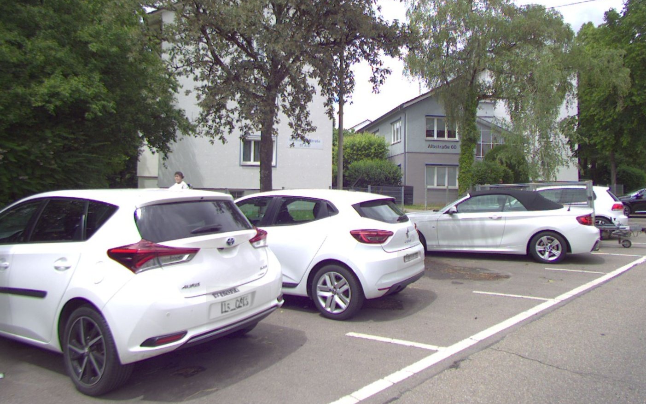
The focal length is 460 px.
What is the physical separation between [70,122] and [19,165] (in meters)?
1.60

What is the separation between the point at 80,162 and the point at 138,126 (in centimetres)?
185

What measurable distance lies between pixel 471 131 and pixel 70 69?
20.4 meters

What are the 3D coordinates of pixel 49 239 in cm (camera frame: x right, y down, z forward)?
(-230, 30, 378)

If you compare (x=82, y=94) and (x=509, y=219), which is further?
(x=82, y=94)

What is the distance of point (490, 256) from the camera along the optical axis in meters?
9.65

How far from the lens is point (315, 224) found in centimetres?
545

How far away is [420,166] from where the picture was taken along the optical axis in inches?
1283

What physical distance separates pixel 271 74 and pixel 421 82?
18.0m

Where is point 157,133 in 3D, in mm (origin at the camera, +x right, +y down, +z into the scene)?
(-4771, -1904, 12875)

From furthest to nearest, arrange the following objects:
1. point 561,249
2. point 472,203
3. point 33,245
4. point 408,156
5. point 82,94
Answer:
point 408,156, point 82,94, point 472,203, point 561,249, point 33,245

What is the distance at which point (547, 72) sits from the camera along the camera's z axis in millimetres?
22685

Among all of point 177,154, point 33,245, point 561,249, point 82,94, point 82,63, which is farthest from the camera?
point 177,154

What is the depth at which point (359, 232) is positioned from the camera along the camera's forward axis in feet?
16.5

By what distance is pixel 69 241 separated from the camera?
3.56 metres

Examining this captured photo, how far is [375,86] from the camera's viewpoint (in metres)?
9.82

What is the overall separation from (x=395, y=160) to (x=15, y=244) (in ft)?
87.9

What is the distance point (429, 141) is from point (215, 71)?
2610 cm

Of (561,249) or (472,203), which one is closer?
(561,249)

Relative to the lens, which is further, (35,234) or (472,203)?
(472,203)

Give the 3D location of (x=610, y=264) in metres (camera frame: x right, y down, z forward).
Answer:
(5.21, 1.08, 8.60)

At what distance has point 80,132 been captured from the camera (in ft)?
38.4

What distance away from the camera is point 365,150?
114 feet
